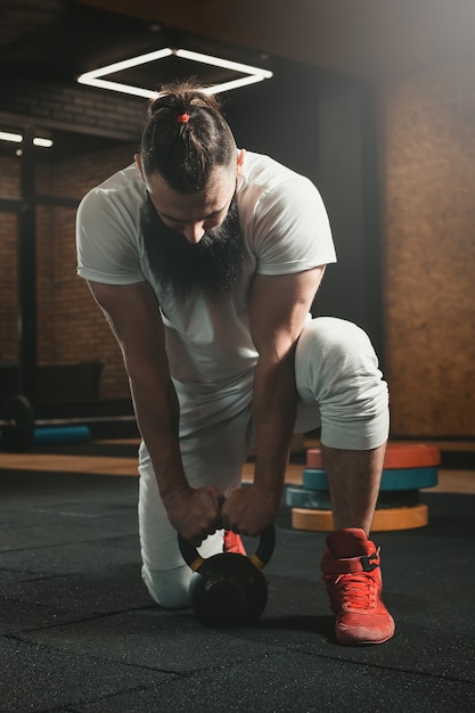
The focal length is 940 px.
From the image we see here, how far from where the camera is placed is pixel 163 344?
72.1 inches

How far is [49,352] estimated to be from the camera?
468 inches

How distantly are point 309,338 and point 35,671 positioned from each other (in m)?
0.74

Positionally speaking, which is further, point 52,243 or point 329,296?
point 52,243

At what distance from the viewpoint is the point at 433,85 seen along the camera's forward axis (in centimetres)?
743

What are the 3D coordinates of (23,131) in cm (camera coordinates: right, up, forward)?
(-176, 185, 767)

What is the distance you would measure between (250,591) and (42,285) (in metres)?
10.5

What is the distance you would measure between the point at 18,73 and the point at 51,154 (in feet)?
10.7

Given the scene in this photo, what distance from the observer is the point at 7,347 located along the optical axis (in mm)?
11383

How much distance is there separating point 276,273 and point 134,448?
550 cm

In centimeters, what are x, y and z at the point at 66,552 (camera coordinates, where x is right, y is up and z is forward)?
(-49, -57, 271)

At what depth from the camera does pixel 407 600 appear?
2.05 meters

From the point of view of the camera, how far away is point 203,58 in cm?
683

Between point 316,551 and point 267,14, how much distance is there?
14.9 ft

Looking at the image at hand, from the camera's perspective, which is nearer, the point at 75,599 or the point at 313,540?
the point at 75,599

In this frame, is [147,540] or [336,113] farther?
[336,113]

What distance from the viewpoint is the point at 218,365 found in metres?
1.96

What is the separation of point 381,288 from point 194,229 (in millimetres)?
6304

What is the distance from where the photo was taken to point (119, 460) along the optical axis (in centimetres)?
602

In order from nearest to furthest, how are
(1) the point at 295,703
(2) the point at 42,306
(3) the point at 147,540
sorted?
1. (1) the point at 295,703
2. (3) the point at 147,540
3. (2) the point at 42,306

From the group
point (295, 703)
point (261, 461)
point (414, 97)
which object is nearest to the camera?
point (295, 703)

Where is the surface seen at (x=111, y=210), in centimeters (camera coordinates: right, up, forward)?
(-24, 28, 176)

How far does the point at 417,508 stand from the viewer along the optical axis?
311 centimetres
